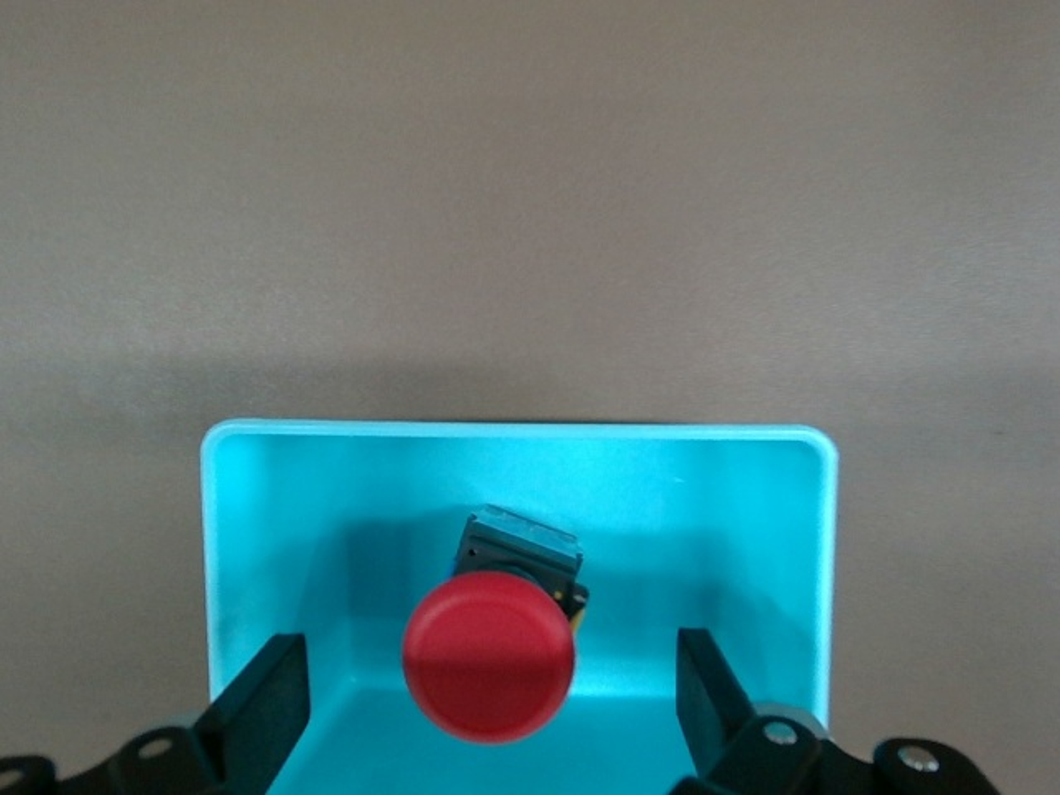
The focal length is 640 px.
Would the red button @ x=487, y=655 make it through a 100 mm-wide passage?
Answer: Yes
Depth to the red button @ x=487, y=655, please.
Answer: I'd estimate 155 mm.
